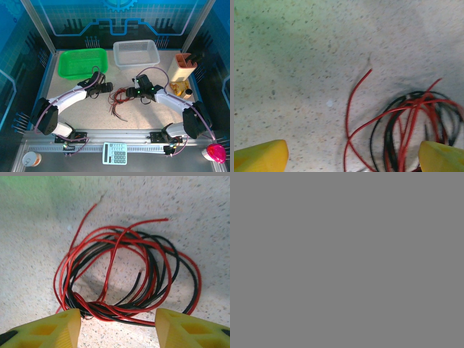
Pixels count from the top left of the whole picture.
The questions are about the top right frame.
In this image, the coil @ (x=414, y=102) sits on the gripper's right.
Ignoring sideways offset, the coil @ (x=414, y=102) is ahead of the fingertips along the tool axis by 11 cm.
